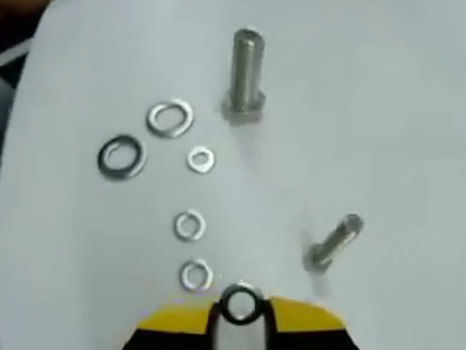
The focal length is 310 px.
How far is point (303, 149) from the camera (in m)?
0.214
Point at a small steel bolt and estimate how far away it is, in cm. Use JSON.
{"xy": [318, 260], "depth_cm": 16.2}
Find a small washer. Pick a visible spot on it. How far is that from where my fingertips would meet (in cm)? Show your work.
Where the fingertips would meet: at (239, 307), depth ≈ 12.5 cm
Small washer: at (176, 104), depth ≈ 23.4 cm
Ahead = object depth − fingertip depth = 23.4 − 12.5 = 10.9 cm
Right of the fingertips ≈ -4.5 cm
Down from the fingertips ≈ -11.0 cm
Total distance = √(ahead² + right² + down²) = √(10.9² + (-4.5)² + (-11.0)²) = 16.1 cm
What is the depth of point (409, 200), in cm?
19.2
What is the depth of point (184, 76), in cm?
25.2
